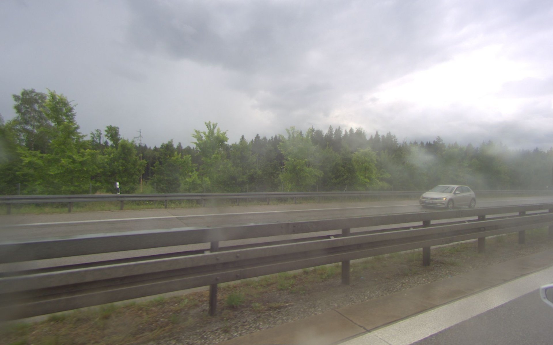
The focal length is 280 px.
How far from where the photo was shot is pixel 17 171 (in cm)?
1479

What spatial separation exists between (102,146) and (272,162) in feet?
36.2

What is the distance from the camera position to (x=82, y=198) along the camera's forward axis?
42.0 ft

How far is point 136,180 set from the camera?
16.8 m

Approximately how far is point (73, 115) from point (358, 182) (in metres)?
21.5

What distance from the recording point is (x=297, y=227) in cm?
369

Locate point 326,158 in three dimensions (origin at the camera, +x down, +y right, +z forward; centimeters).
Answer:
(-132, 407, 2408)

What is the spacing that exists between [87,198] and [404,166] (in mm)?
28181

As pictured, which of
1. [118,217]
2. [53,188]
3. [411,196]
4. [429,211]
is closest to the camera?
[429,211]

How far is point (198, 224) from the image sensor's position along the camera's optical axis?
3.08 meters

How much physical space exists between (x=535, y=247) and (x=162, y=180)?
17.4 metres

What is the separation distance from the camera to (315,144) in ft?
78.4

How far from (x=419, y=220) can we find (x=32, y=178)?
59.8ft

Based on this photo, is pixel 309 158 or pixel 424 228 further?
pixel 309 158

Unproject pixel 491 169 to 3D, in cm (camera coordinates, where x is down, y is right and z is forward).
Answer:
(-72, 2926, 3903)

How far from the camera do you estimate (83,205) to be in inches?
568

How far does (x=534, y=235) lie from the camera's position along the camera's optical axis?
7.79 metres

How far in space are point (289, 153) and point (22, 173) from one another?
16.0 meters

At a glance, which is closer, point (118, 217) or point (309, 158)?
point (118, 217)

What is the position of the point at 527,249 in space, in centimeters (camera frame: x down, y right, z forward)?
(157, 544, 620)

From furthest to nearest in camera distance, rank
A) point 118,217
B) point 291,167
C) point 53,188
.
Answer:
point 291,167 > point 53,188 > point 118,217

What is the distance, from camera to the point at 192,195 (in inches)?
601

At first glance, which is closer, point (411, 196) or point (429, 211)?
point (429, 211)
